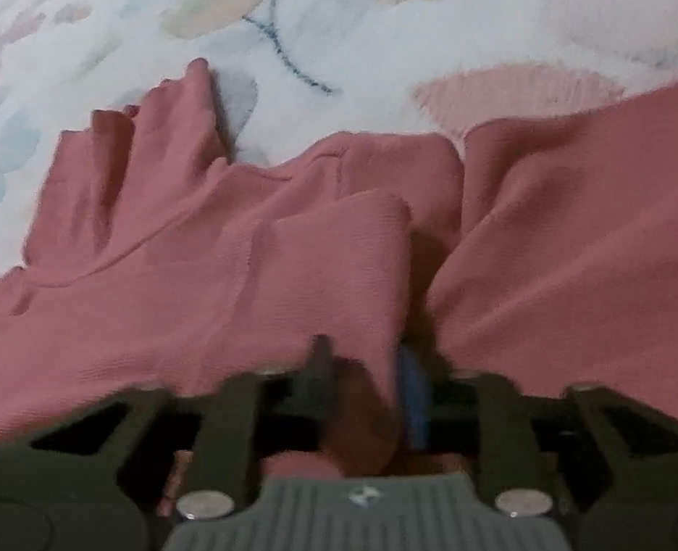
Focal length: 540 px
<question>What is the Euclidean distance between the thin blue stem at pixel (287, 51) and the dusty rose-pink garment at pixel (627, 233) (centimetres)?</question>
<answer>About 22.4 cm apart.</answer>
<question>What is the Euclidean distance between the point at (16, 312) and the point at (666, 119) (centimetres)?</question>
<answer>About 35.8 cm apart.</answer>
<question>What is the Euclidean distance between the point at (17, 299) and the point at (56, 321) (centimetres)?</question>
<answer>About 6.4 cm apart.</answer>
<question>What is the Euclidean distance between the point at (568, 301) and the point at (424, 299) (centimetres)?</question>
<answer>About 4.7 cm apart.</answer>
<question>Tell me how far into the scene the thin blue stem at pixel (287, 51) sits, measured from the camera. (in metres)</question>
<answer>0.302 m.</answer>
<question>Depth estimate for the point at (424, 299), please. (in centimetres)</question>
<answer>It's roughly 17.7 cm from the lens.</answer>
